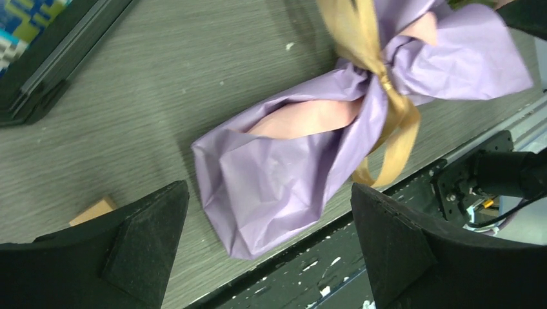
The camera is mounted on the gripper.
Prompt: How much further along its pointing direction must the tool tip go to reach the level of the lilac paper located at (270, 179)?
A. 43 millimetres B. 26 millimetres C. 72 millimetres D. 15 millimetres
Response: A

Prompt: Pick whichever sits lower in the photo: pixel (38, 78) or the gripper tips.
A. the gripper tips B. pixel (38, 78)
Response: A

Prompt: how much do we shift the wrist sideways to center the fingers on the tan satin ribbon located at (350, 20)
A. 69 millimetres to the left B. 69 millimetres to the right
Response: B

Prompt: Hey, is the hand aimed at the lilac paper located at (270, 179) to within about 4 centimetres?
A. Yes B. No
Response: B

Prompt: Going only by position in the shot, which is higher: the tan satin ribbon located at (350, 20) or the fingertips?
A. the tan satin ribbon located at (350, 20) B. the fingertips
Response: A

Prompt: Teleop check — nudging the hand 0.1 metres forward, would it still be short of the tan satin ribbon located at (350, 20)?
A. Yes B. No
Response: A

